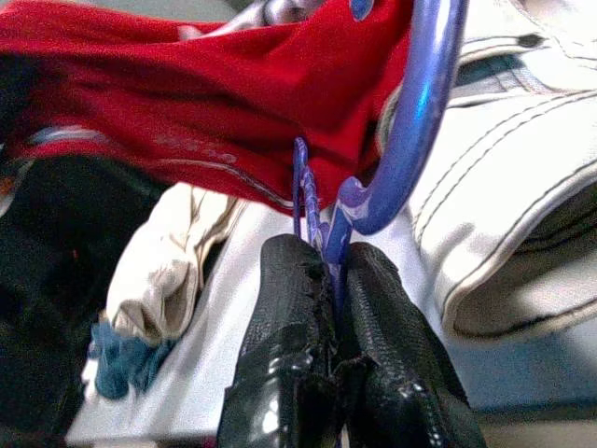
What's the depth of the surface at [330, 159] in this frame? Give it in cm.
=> 21.8cm
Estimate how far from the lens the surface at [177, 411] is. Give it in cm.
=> 39.8cm
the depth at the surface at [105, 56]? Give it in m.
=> 0.193m
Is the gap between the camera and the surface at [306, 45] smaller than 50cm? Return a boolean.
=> true
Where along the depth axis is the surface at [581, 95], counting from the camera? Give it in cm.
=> 10.1cm
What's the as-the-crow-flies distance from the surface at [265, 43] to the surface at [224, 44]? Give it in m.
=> 0.021m
